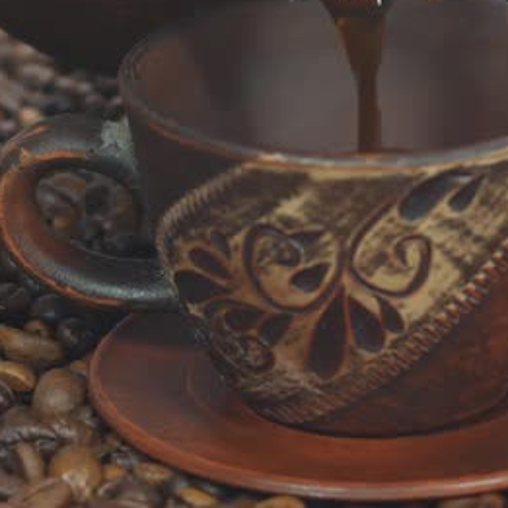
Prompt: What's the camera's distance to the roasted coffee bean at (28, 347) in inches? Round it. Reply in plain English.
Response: In this image, the depth of the roasted coffee bean at (28, 347) is roughly 18 inches.

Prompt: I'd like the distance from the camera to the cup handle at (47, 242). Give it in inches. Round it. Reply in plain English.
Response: Judging by eye, the cup handle at (47, 242) is 17 inches from the camera.

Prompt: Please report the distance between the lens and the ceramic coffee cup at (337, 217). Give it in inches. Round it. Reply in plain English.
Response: The z-distance from the camera to the ceramic coffee cup at (337, 217) is 15 inches.

